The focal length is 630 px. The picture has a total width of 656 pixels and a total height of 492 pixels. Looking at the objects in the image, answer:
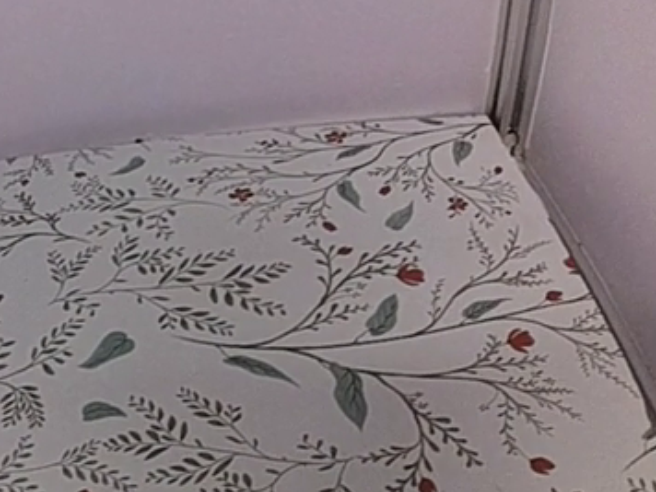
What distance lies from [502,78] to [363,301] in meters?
0.25

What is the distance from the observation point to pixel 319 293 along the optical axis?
35.0 cm

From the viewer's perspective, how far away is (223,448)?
27.8 cm

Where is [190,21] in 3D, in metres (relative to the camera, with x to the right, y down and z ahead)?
(-0.096, -0.162, 0.425)

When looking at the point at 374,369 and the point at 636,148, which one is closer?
the point at 374,369

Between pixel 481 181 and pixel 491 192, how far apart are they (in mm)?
14

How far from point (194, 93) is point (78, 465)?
0.974 feet

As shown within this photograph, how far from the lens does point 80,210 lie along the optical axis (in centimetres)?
39.9

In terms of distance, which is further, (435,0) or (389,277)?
(435,0)

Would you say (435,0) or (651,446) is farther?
(435,0)

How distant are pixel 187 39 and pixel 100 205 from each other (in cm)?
13.7

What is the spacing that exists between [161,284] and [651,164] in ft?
1.00

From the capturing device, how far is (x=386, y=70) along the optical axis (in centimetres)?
48.0

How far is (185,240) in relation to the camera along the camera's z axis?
0.38 m

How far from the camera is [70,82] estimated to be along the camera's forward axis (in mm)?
435

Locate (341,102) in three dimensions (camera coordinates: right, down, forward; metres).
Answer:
(0.012, -0.114, 0.494)

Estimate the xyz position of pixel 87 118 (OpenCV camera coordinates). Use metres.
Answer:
(-0.186, -0.101, 0.460)

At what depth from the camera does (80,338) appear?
0.32 metres

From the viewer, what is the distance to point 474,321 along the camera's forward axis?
1.102 ft

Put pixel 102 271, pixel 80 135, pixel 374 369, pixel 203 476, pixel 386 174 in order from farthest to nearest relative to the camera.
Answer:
pixel 80 135, pixel 386 174, pixel 102 271, pixel 374 369, pixel 203 476

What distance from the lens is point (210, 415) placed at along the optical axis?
290 mm

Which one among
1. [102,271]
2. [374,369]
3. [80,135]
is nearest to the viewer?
[374,369]
